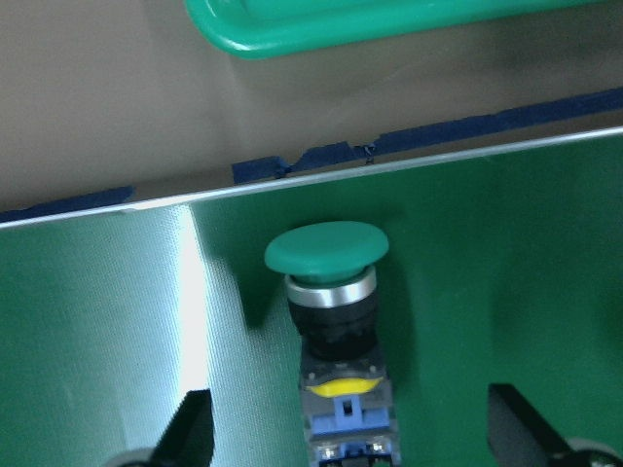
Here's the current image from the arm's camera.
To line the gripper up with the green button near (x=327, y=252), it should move 0.01 metres left and 0.05 metres up.
